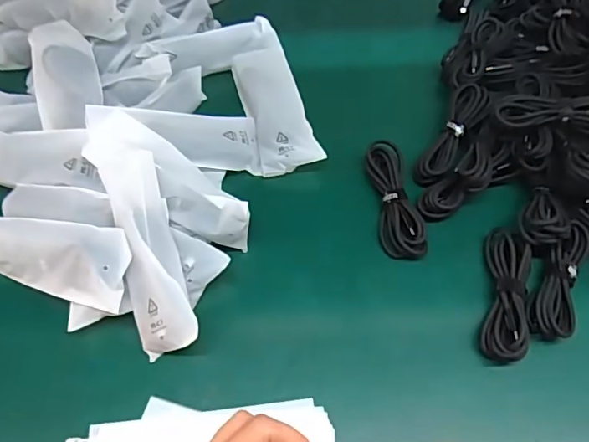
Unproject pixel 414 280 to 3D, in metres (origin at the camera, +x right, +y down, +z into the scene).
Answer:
(0.103, 0.051, 0.438)

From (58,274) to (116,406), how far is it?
110mm

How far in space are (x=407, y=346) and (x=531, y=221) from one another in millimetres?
141

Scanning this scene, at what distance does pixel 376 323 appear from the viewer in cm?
41.7

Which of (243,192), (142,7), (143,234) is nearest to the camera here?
(143,234)

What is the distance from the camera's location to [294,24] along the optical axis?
23.98 inches

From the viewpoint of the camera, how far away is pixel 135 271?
390 mm

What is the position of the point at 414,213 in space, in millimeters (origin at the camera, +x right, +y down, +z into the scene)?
(104, -7, 442)

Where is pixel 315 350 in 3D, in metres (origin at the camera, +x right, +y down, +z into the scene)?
(0.017, 0.102, 0.402)

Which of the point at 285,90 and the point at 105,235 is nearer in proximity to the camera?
the point at 105,235

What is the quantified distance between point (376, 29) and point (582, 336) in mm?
398

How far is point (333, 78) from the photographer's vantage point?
1.858 feet

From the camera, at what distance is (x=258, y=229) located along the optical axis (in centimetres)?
46.2

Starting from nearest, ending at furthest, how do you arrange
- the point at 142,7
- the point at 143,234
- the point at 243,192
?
1. the point at 143,234
2. the point at 243,192
3. the point at 142,7

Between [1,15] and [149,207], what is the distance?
0.324 m

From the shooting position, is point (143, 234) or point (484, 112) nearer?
point (143, 234)

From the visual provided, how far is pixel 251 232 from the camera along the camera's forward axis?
45.8cm

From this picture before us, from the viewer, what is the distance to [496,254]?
1.402 feet

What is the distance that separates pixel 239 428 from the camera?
1.013 feet

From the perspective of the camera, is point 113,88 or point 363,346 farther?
point 113,88

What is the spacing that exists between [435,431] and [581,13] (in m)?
0.426

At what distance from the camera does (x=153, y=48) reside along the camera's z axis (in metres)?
0.528

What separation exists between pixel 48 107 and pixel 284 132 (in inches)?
8.90
